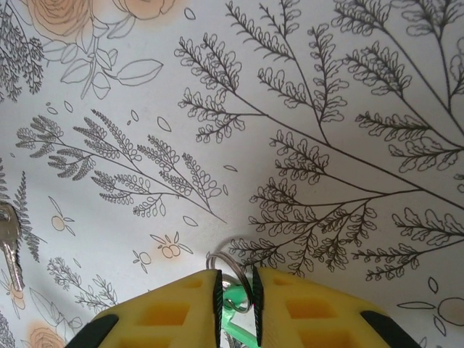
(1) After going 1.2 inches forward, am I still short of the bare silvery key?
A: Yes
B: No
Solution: A
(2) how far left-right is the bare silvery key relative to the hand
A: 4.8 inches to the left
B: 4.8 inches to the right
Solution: A
